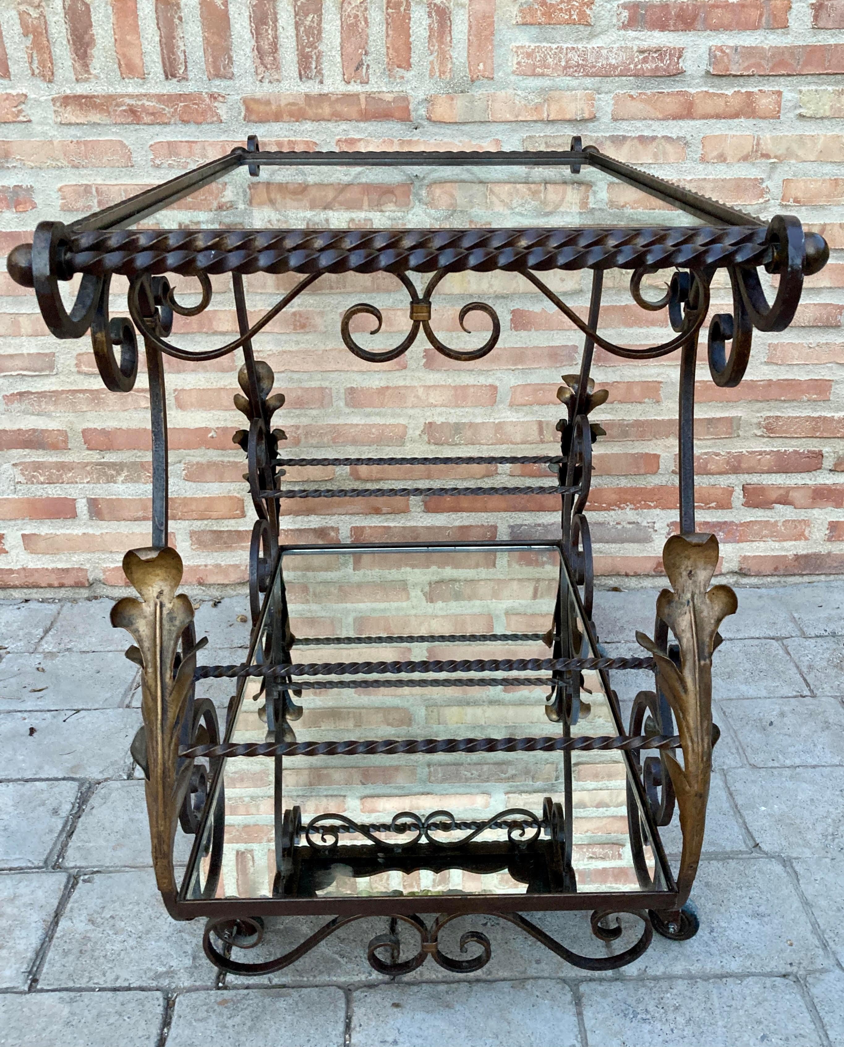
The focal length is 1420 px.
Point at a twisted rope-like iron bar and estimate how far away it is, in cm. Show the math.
Location: (410, 247)
Edge pixels: (64, 258), (765, 247)
Apparent size = sqrt((765 - 64)^2 + (258 - 247)^2) = 701 px
True size: about 55.9 cm
Distance = focal length * true size / apparent size = 1420 * 55.9 / 701 = 113.2 cm
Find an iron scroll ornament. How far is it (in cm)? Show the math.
Location: (428, 943)
Edge pixels: (202, 947), (651, 937)
Apparent size = sqrt((651 - 202)^2 + (947 - 937)^2) = 449 px
True size: about 42.0 cm
Distance = focal length * true size / apparent size = 1420 * 42.0 / 449 = 132.8 cm
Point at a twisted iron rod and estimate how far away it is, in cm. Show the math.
Location: (420, 668)
Edge pixels: (194, 674), (652, 662)
Apparent size = sqrt((652 - 194)^2 + (674 - 662)^2) = 458 px
True size: about 49.1 cm
Distance = focal length * true size / apparent size = 1420 * 49.1 / 458 = 152.2 cm
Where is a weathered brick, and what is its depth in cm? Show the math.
Location: (140, 108)
Edge pixels: (53, 108), (220, 108)
Apparent size = 220 - 53 = 167 px
True size: about 20.6 cm
Distance = focal length * true size / apparent size = 1420 * 20.6 / 167 = 175.2 cm
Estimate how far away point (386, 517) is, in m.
2.02
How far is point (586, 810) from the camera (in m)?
1.45
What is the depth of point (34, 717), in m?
1.73
